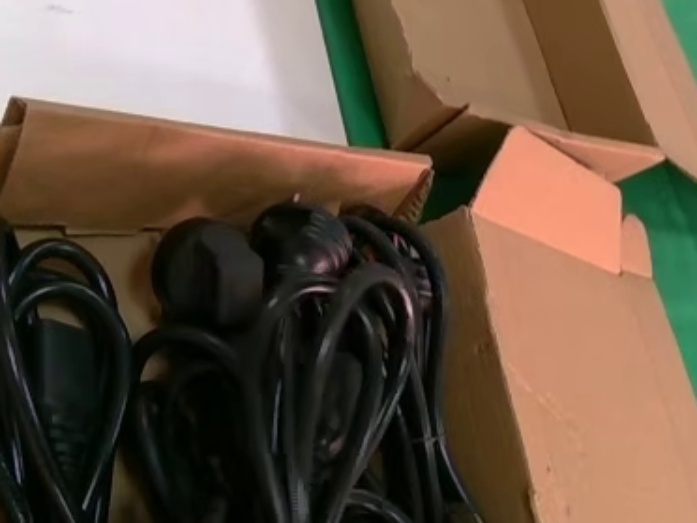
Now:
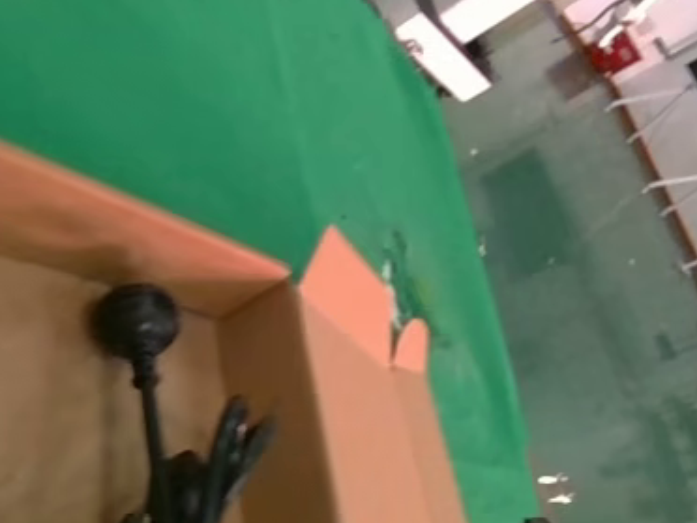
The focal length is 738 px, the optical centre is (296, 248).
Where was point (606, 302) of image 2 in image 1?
out of view
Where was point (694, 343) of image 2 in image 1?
out of view
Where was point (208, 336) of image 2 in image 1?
out of view
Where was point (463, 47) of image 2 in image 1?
out of view
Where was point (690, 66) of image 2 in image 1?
out of view
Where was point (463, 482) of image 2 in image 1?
[688, 52]
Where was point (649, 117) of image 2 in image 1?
out of view
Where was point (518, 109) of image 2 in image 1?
out of view
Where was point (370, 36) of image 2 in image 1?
out of view
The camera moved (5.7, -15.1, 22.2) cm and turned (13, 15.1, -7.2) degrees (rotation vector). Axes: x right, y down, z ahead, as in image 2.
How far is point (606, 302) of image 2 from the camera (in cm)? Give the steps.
Same point in image 1: out of view, so can't triangulate
Estimated depth ≈ 435.6 cm
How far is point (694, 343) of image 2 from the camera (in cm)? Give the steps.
Same point in image 1: out of view, so can't triangulate
Estimated depth ≈ 567.1 cm
